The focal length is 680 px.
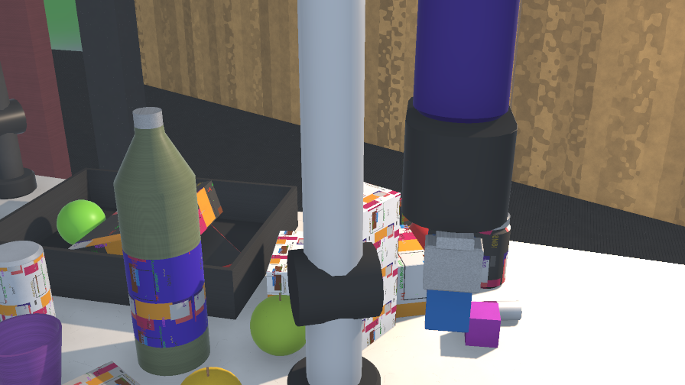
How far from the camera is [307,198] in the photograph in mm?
651

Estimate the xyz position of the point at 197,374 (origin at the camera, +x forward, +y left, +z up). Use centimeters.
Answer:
(70.4, 15.0, -18.8)

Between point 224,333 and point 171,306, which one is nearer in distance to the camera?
point 171,306

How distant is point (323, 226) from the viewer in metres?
0.650

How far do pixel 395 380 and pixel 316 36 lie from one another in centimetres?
42.2

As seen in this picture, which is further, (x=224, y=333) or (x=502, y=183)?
(x=224, y=333)

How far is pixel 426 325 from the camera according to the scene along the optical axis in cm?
34.4

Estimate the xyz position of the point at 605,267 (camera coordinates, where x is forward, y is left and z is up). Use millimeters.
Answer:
(1050, -404, -116)

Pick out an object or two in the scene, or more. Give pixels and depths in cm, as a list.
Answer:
- bottle [162,250]: 74.3 cm
- can [24,280]: 82.0 cm
- block [483,325]: 84.7 cm

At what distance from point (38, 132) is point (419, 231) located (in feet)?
6.896

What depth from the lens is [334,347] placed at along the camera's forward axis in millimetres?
701

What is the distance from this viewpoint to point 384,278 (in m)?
0.850

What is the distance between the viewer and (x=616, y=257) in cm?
108.2

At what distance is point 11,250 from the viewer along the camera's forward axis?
2.746 ft

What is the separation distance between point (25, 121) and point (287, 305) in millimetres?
749

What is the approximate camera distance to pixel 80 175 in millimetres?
1213

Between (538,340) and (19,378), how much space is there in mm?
613

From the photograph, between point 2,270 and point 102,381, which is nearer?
point 102,381
